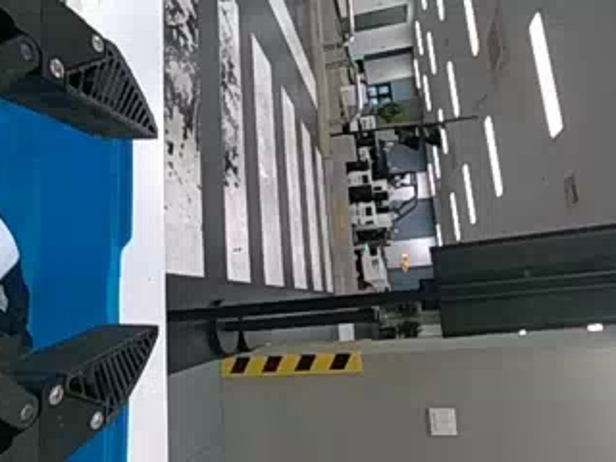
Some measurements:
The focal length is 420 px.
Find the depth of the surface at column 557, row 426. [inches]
76.9 in.
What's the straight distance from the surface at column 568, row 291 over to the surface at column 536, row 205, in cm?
392.2 cm.
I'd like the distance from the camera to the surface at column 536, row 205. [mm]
4876 mm.
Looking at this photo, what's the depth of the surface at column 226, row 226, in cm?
267.6 cm.
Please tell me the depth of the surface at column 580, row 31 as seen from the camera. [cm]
343.7 cm.
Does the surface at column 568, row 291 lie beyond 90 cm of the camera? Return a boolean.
True
